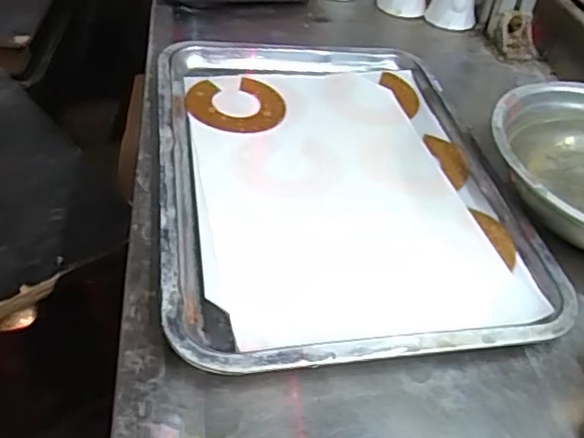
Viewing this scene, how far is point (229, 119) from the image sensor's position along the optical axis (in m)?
0.509

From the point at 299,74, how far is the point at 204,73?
0.299ft

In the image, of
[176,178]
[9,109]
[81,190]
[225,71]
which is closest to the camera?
[176,178]

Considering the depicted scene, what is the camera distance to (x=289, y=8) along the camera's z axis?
0.689 metres

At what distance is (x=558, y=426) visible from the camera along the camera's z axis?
342mm

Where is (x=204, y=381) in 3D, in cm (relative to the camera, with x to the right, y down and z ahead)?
(-4.7, 8.7, 33.7)

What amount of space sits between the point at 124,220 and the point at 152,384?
32.0cm

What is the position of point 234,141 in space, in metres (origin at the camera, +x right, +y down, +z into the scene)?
(-0.046, -0.063, 0.493)

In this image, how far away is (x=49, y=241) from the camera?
1.937 ft

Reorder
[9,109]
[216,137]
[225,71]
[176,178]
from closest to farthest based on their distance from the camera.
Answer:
[176,178], [216,137], [225,71], [9,109]

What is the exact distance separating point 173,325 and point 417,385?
0.141 meters

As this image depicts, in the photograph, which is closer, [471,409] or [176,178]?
[471,409]

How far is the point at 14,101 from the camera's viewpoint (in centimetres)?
78.2

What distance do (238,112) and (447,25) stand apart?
0.325 m

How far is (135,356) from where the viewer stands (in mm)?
337

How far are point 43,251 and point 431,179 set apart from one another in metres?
0.360

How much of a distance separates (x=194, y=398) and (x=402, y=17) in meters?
0.546

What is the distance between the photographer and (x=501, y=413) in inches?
13.48

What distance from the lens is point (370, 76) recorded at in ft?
1.905

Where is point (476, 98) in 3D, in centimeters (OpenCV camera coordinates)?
(20.2, -13.2, 65.0)

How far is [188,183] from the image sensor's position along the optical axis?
44.6 cm

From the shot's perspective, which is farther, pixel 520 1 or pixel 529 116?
pixel 520 1

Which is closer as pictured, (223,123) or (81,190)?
(223,123)
